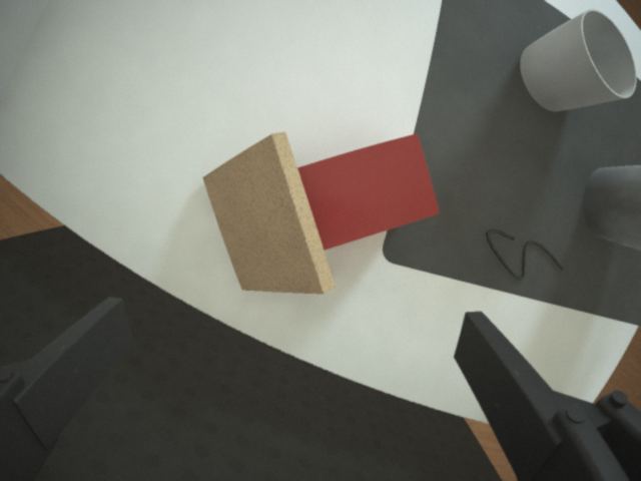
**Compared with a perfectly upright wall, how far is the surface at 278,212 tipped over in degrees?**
46 degrees.

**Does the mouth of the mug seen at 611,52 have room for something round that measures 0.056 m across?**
Yes.

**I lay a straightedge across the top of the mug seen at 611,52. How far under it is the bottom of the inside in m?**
0.103 m.

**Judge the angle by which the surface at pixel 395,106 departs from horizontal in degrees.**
0 degrees.

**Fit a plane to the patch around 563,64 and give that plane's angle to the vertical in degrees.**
1 degree.

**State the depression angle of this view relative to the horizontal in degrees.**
80 degrees.

